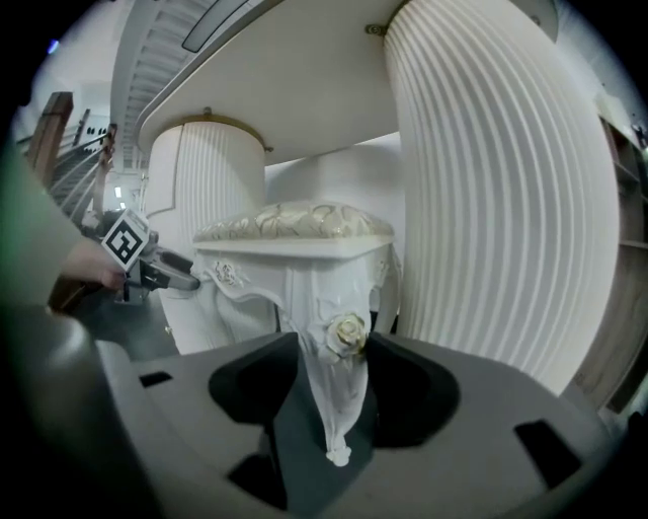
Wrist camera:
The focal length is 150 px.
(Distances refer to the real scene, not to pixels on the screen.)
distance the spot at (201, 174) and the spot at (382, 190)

55.2cm

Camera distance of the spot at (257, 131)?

37.0cm

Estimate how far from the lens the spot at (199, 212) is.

30.3cm

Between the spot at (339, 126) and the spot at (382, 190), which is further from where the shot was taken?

The spot at (382, 190)

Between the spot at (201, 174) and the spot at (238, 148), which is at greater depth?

The spot at (238, 148)

